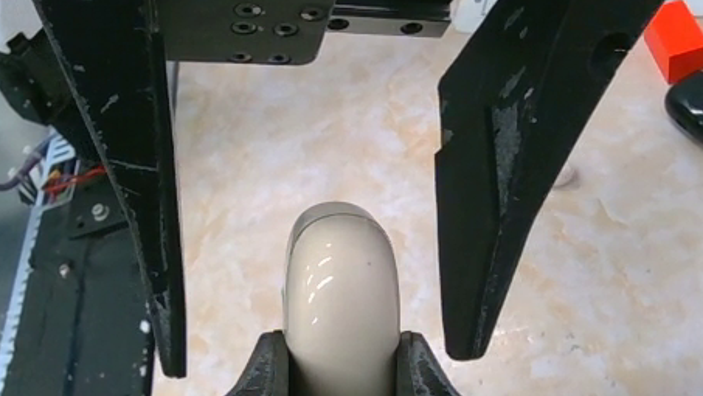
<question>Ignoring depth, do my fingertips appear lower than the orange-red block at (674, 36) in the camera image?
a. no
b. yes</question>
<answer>b</answer>
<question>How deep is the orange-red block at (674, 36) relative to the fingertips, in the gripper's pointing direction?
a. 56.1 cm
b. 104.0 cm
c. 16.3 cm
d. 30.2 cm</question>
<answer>d</answer>
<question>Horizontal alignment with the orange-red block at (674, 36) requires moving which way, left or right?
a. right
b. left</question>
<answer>a</answer>
